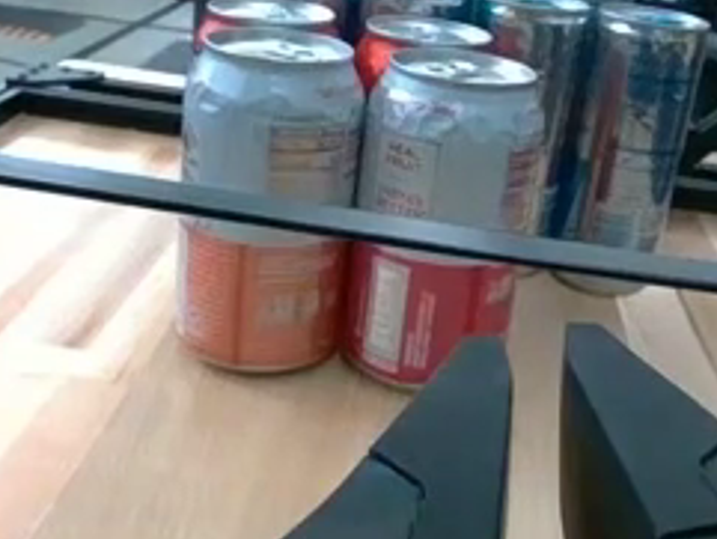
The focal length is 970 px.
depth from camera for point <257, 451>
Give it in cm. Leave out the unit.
41.0

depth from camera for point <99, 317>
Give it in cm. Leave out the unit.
50.3

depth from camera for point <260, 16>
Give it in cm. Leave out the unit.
39.4

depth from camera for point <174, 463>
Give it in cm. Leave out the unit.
39.8

